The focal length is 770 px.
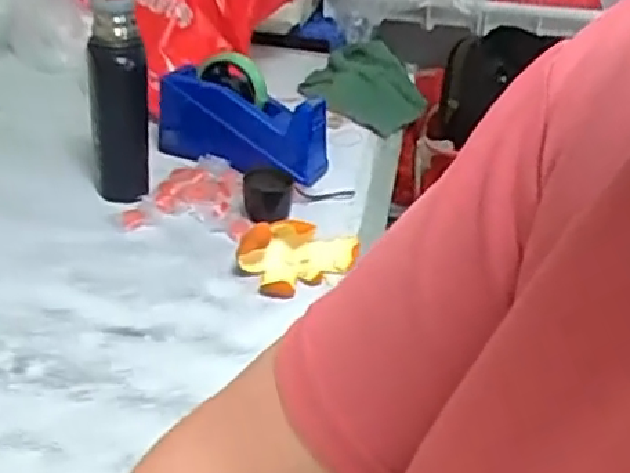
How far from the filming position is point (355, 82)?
113.8 cm

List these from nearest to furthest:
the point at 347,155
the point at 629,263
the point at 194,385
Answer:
the point at 629,263 < the point at 194,385 < the point at 347,155

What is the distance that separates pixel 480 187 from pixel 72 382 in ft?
1.41

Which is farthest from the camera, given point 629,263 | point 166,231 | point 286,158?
point 286,158

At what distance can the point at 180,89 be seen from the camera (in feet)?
2.85

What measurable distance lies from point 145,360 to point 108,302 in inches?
3.36

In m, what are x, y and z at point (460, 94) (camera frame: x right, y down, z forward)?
(0.209, -0.204, 1.118)

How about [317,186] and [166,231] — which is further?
[317,186]

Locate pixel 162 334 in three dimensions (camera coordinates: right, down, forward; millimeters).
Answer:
(-128, 81, 638)

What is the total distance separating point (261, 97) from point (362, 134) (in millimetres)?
183

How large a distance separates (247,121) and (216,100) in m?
0.04

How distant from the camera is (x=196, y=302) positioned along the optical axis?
2.225ft

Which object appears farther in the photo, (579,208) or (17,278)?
(17,278)

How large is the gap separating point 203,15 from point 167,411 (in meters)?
0.60

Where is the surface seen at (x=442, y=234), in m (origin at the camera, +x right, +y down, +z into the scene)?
(0.041, -0.001, 0.248)

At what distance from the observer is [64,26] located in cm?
120.1

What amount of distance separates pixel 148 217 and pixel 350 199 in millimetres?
240

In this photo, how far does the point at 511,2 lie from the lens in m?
1.40

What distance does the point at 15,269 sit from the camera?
0.70 m

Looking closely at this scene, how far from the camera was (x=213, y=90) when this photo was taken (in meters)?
0.88

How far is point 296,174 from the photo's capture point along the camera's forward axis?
88.2 cm

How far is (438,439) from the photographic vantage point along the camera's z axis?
0.23 m

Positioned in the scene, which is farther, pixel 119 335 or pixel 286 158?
pixel 286 158
